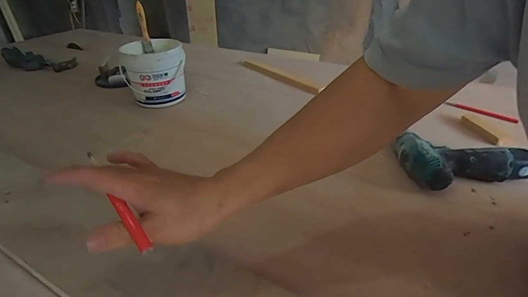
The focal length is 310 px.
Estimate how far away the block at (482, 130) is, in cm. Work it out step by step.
Edges: (461, 116), (498, 143)
Actual size: about 9.2 cm
Apparent size = sqrt((498 - 461)^2 + (143 - 116)^2) = 46 px
Depth = focal length * actual size / apparent size = 310 * 9.2 / 46 = 62.0 cm
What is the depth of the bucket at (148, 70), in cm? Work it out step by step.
Edges: (153, 38), (153, 108)
Actual size: about 18.6 cm
Apparent size = 108 - 38 = 70 px
Depth = focal length * actual size / apparent size = 310 * 18.6 / 70 = 82.4 cm
